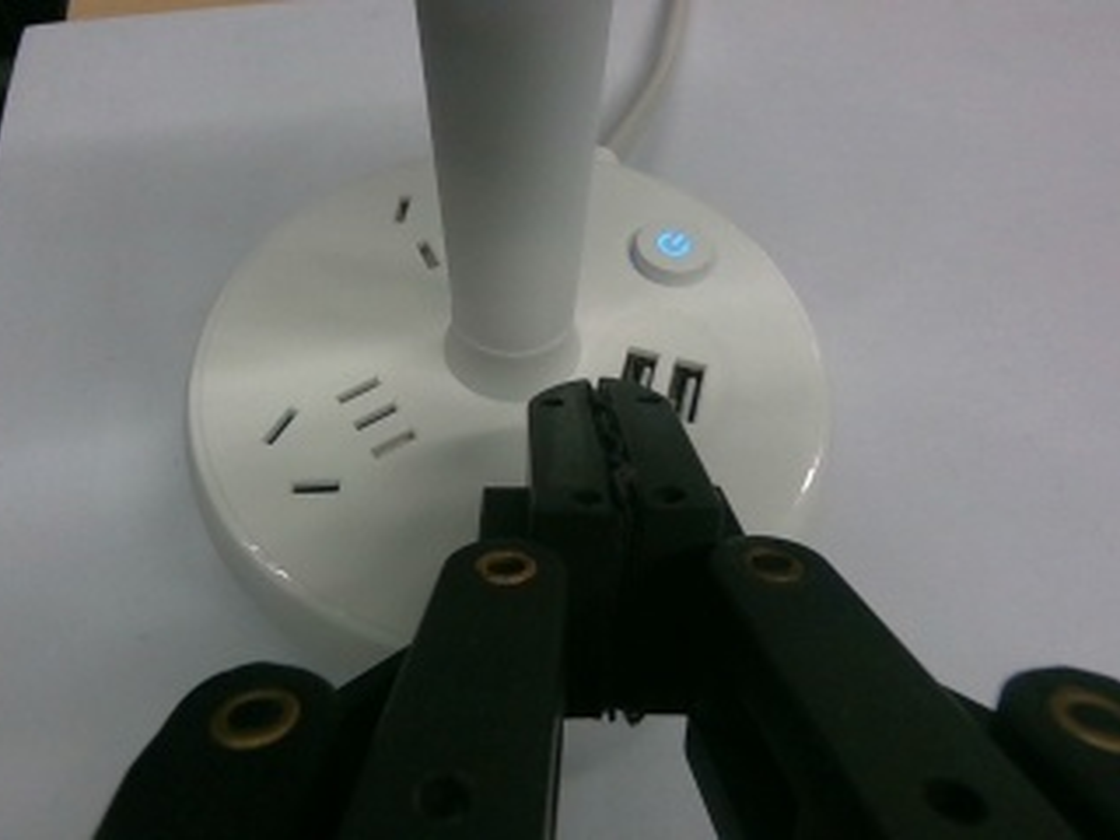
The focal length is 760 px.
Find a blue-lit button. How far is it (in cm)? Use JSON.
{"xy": [673, 253], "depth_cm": 15.1}
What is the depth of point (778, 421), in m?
0.134
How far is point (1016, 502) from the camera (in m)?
0.160
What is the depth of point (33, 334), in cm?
18.0
